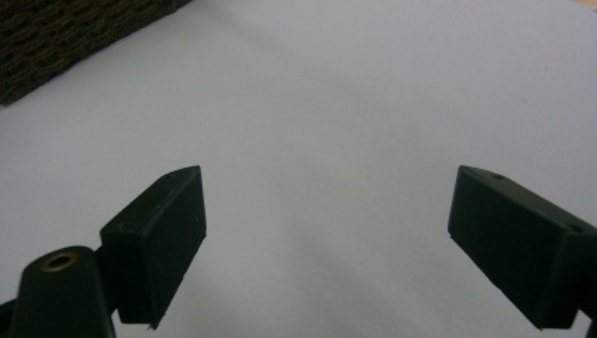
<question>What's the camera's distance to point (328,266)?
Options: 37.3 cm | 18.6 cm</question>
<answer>18.6 cm</answer>
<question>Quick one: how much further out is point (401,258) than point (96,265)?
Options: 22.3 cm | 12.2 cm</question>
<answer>12.2 cm</answer>
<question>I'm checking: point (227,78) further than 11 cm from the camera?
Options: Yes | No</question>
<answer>Yes</answer>
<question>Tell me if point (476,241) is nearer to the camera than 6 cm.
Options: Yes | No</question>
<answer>No</answer>
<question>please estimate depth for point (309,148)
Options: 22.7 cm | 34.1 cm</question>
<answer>22.7 cm</answer>
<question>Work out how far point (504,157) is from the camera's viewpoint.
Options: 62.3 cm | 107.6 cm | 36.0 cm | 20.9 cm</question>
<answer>20.9 cm</answer>
